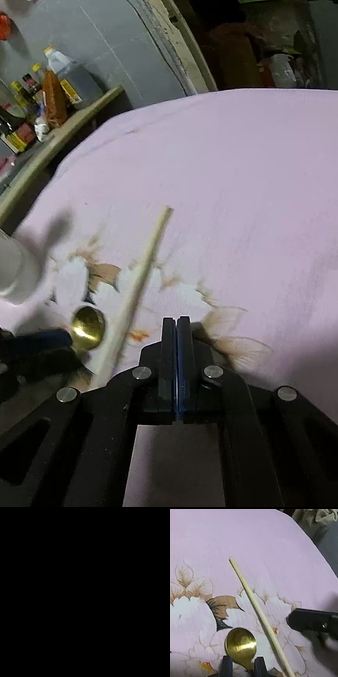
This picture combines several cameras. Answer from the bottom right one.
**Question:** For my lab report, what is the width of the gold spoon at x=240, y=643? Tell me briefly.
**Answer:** Best guess: 2.5 cm.

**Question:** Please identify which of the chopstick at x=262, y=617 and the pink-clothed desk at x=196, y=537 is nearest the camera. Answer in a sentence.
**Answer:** It looks like the chopstick is nearer.

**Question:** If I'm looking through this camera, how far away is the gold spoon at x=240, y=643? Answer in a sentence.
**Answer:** Its depth is about 13.3 cm.

